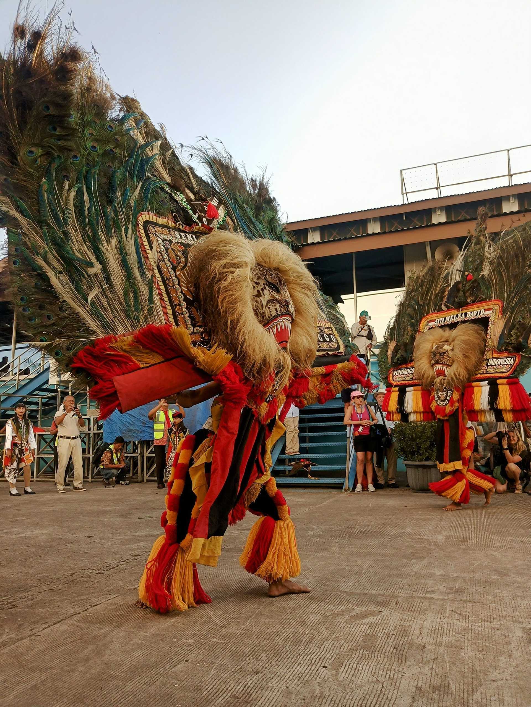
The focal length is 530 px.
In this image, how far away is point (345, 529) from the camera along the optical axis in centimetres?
505

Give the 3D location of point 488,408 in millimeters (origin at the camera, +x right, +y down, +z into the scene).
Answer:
(2575, 640, 6172)

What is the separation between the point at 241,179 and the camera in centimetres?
1005

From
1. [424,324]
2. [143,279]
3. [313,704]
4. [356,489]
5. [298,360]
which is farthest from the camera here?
[356,489]

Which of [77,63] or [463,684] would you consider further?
[77,63]

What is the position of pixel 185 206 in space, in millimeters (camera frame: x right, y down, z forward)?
(-561, -1034, 3762)

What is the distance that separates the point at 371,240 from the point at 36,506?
9.57m

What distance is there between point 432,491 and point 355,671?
616cm

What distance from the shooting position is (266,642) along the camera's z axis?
2.30 meters

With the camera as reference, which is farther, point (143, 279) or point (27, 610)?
point (143, 279)

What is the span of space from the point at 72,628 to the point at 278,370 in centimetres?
162

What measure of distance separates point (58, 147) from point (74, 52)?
96cm

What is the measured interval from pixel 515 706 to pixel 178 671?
46.4 inches

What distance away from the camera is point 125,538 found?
4883mm

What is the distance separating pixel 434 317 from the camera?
684cm

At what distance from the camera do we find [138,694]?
6.08ft

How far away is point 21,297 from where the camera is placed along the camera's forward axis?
398 centimetres

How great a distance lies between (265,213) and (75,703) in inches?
402

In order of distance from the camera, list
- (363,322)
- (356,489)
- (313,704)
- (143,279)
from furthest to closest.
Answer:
(363,322), (356,489), (143,279), (313,704)

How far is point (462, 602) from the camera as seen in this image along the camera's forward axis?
279 cm

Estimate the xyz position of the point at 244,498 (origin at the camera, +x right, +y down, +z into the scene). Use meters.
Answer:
(-0.12, 0.81, 3.00)

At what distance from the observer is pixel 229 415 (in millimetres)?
2760

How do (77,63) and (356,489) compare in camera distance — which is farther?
(356,489)
